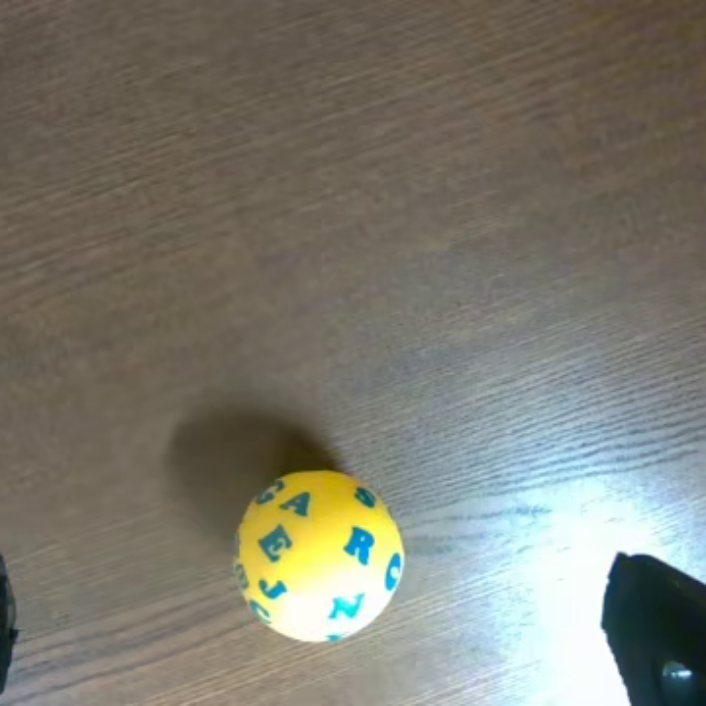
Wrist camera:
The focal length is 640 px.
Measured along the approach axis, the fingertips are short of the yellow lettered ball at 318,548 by 10.6 centimetres.
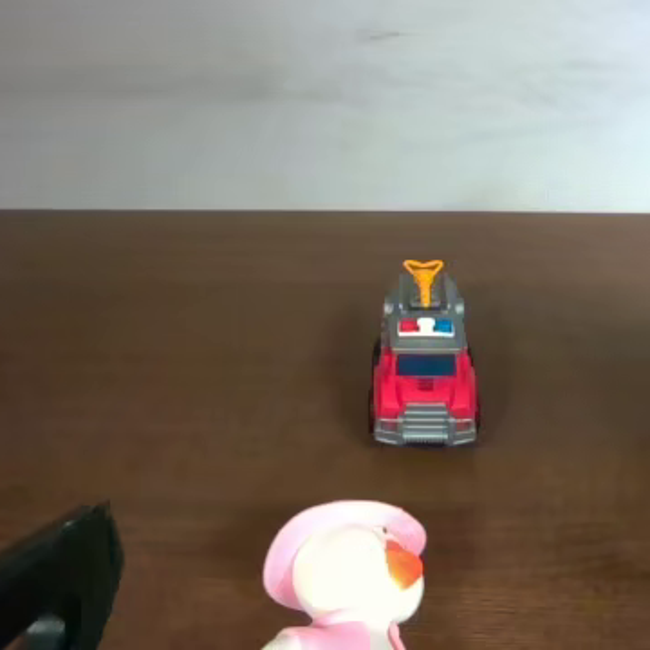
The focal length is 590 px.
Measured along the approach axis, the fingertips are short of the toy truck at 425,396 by 20.4 centimetres.
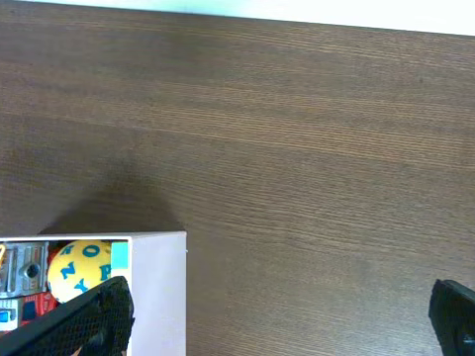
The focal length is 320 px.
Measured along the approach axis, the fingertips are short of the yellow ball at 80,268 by 15.5 centimetres.
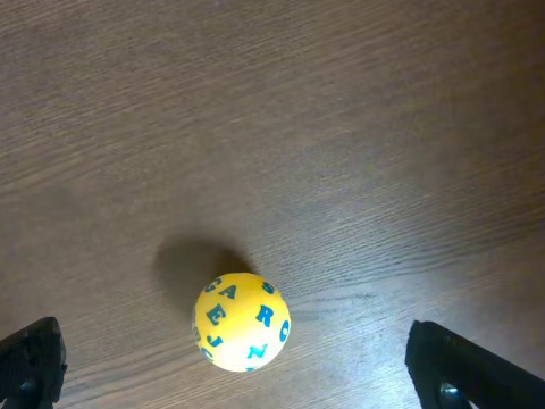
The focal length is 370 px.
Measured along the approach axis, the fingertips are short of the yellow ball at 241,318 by 10.6 centimetres.
